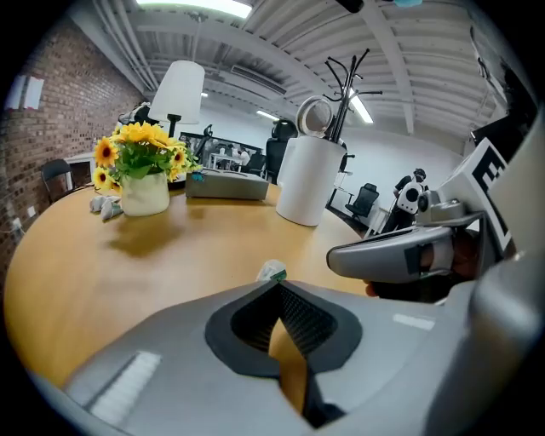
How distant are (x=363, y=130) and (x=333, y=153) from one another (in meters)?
4.079

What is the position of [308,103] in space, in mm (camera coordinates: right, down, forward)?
(81, -289, 259)

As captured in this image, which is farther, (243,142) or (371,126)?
(243,142)

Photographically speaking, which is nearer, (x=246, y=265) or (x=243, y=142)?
(x=246, y=265)

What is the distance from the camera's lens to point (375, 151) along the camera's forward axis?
2.660 meters

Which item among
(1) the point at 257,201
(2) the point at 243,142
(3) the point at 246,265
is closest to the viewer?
(3) the point at 246,265

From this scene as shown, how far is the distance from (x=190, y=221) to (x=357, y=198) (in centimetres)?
368.6

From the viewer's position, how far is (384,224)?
265.8cm

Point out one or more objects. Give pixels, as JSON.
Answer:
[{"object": "brick wall", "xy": [51, 111]}]

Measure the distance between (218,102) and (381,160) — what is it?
17.549 ft

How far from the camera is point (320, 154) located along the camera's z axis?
9.76 inches

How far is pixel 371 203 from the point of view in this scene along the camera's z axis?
2643 millimetres

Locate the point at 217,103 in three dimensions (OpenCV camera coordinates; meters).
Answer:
(-2.032, -3.895, 3.314)

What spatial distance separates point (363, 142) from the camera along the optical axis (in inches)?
112.23

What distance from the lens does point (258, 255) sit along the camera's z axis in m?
0.181

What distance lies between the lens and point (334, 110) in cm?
277.5

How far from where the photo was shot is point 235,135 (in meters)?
4.266

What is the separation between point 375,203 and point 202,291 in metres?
3.807
